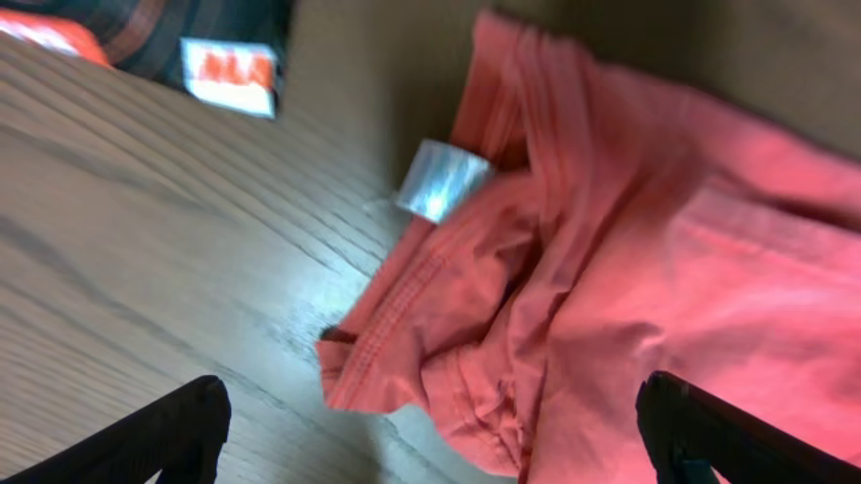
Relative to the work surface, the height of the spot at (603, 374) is 1 inch.
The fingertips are 4 inches off the work surface.
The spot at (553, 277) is 1 inch above the work surface.
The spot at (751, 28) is 0 inches above the work surface.
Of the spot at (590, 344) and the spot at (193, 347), the spot at (590, 344) is higher.
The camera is 8 inches above the work surface.
